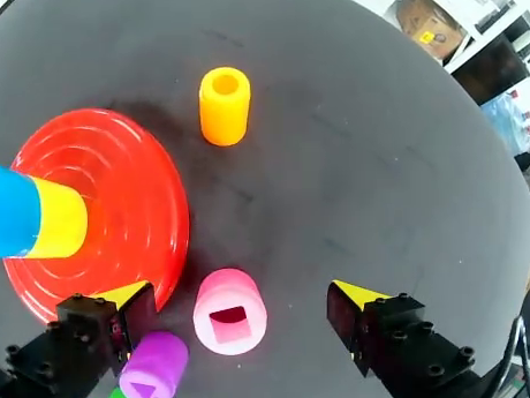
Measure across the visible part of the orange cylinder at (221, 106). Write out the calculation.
Actual span ≈ 2.7 cm
Edge pixels: (199, 106), (248, 106)
Span in pixels = 248 − 199 = 49 px
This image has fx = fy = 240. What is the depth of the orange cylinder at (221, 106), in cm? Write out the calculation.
Distance = focal length × actual span / span in pixels = 240 × 2.7 / 49 = 13.2 cm
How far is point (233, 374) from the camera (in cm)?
14.5
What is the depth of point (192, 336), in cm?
14.7
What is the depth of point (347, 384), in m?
0.150
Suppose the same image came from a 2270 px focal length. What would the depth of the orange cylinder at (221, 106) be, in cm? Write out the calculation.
Distance = focal length × actual span / span in pixels = 2270 × 2.7 / 49 = 125.1 cm
